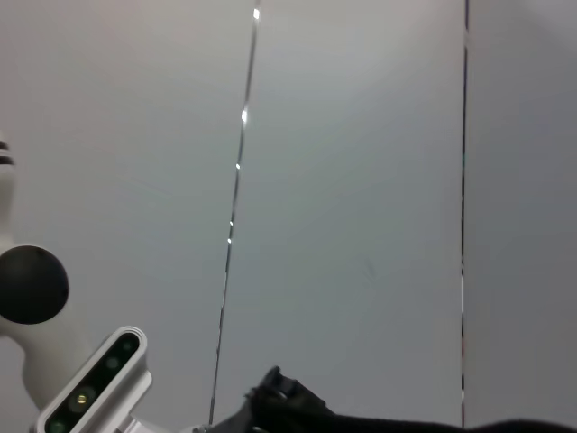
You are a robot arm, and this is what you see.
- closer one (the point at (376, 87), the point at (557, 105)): The point at (557, 105).
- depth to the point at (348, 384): 33 inches.
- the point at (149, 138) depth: 32 inches.
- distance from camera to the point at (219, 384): 31 inches.
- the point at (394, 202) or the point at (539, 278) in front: The point at (539, 278).
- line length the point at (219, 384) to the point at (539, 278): 18 inches.
